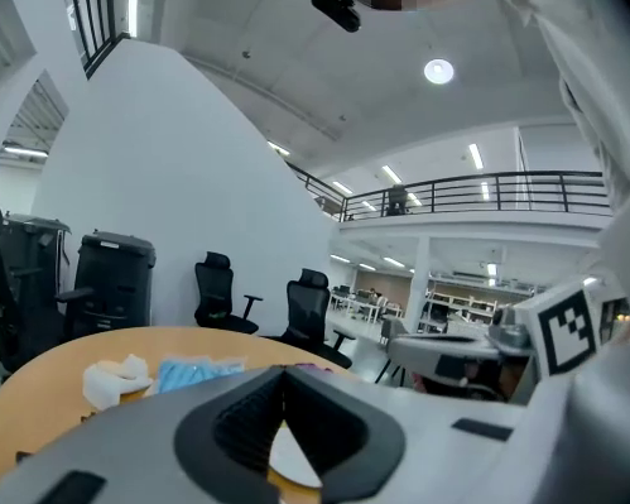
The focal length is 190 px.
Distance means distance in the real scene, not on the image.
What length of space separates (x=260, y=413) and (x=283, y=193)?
2.751 meters

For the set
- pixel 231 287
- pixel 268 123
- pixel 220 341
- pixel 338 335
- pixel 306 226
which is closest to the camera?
pixel 220 341

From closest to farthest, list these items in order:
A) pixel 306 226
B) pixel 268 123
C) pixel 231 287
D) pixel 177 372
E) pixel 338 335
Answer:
pixel 177 372 < pixel 338 335 < pixel 231 287 < pixel 306 226 < pixel 268 123

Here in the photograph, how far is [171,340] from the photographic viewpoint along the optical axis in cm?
49.7

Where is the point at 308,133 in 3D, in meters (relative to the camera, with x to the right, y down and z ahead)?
(-0.094, -3.222, 4.811)

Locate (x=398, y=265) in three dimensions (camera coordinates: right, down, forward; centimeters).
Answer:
(244.3, 37.4, 545.5)

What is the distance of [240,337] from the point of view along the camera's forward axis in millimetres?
723

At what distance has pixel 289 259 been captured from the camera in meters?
2.784

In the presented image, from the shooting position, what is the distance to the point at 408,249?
14.243 ft

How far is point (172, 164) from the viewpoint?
1.552 m

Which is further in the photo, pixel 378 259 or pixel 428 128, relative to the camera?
pixel 378 259

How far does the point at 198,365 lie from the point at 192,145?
2221 millimetres

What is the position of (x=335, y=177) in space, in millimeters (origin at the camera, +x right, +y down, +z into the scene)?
(639, -2259, 5696)

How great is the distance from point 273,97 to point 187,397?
557.6 cm

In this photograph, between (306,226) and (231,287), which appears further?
(306,226)

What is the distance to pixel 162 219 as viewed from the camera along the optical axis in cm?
152.1

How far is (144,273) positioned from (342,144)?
5276mm

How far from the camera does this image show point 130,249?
92.8 cm

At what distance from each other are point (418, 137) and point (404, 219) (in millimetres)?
2118

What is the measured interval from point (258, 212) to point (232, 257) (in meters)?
0.657

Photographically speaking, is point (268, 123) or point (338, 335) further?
point (268, 123)

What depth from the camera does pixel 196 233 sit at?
1791 mm

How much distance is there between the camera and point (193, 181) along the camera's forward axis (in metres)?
1.736
